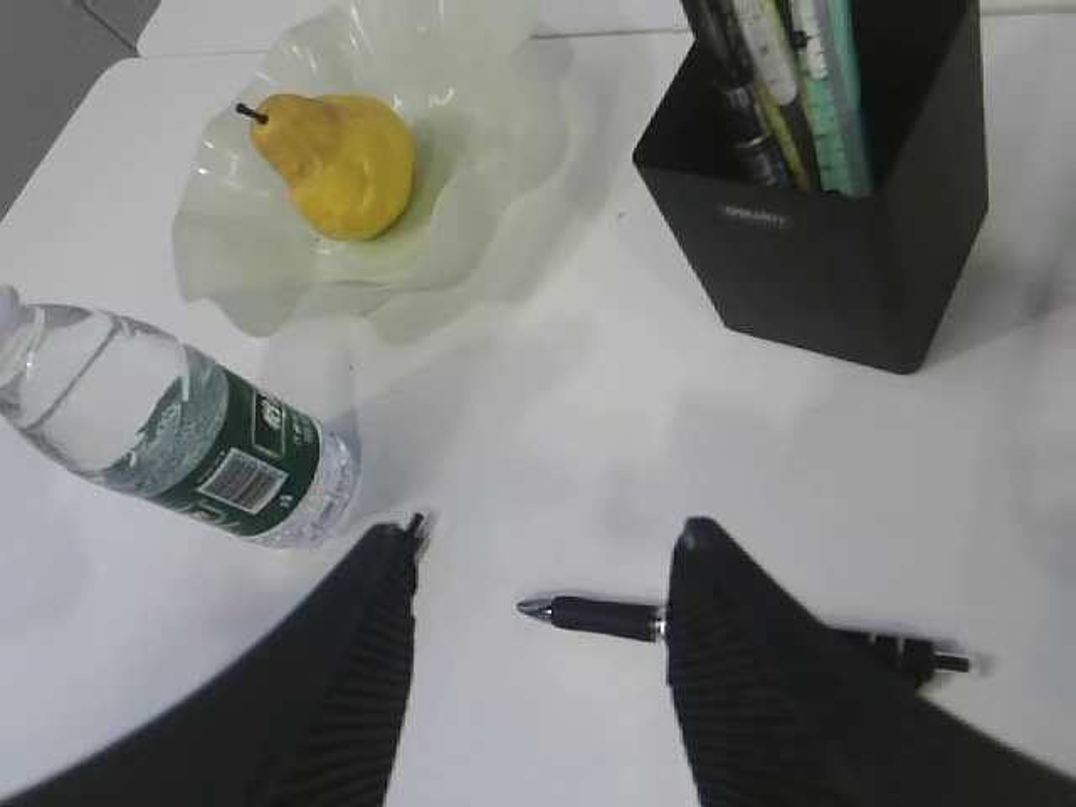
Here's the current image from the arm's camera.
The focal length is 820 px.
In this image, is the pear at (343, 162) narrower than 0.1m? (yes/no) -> yes
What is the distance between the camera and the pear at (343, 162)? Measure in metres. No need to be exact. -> It's roughly 0.41m from the lens.
